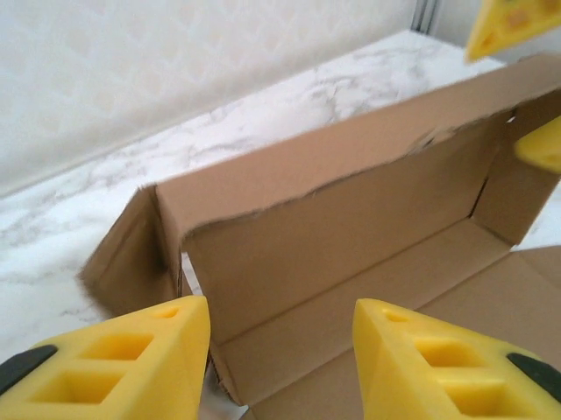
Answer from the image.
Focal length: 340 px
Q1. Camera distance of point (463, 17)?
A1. 25.5 inches

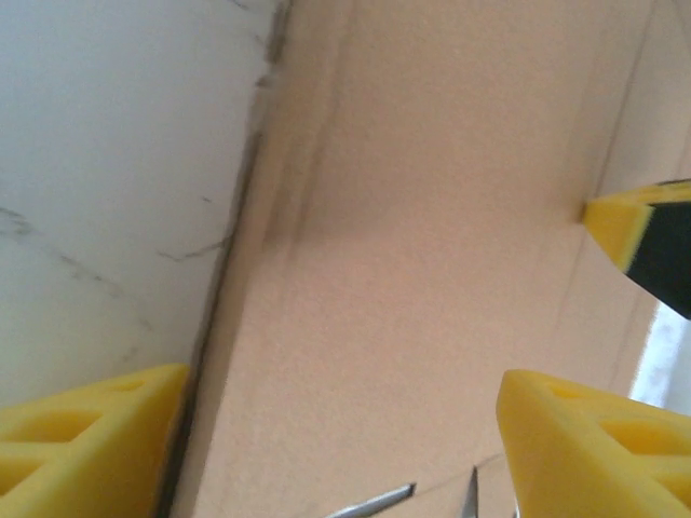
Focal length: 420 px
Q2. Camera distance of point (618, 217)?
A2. 7.8 inches

